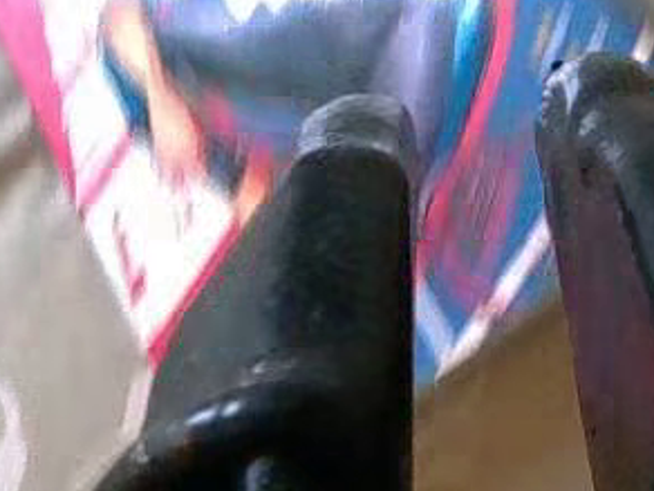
[request] Of the spot at pixel (x=328, y=236) and the spot at pixel (x=169, y=21), which is a longer way from the camera?
[reply] spot at pixel (x=169, y=21)
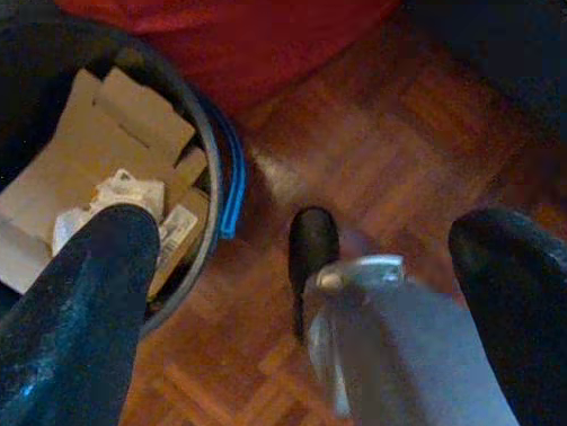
[request] Of the spot at pixel (x=227, y=76) and the dark round bin at (x=206, y=148), which is a longer way from the camera?
[reply] spot at pixel (x=227, y=76)
